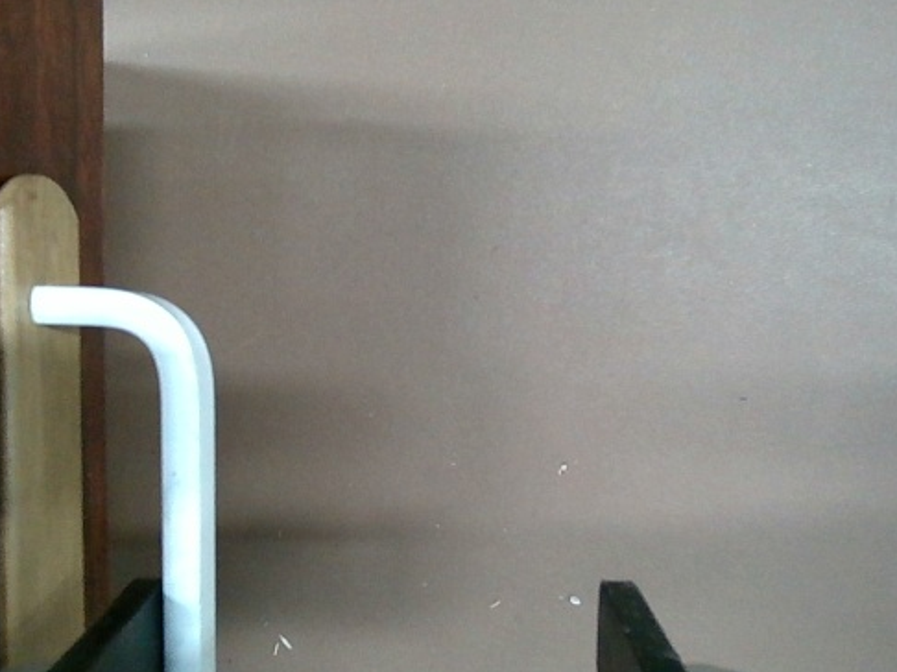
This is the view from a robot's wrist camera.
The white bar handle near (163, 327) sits 85mm from the gripper's fingertips.
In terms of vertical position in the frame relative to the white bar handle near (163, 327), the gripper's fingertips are further down.
